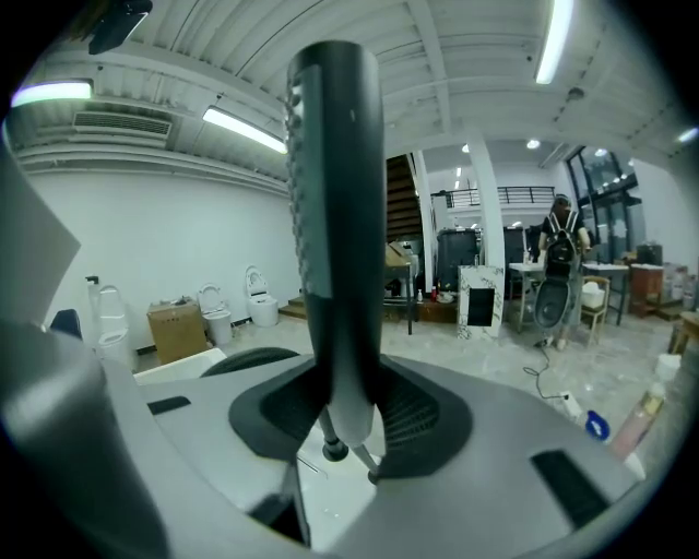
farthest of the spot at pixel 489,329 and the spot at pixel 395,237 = spot at pixel 395,237
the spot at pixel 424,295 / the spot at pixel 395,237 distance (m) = 2.31
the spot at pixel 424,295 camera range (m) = 2.36
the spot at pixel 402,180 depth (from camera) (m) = 2.87
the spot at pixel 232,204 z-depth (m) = 2.36
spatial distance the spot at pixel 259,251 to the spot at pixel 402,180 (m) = 3.07
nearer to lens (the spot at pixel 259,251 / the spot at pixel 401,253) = spot at pixel 401,253
